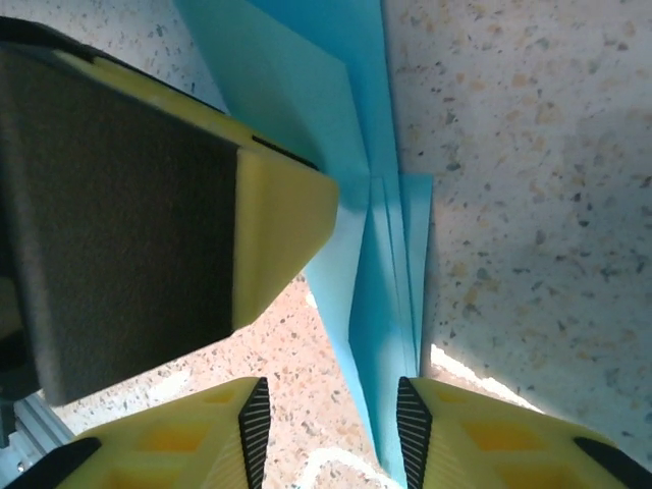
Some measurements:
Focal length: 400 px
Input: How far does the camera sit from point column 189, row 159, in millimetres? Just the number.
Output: 62
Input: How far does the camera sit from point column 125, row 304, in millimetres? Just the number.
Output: 67
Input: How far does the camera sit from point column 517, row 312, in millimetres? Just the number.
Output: 96
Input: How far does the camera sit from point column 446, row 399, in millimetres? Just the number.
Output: 76
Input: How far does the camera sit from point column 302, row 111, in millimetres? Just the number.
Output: 111
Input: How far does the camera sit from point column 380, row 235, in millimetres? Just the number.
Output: 111
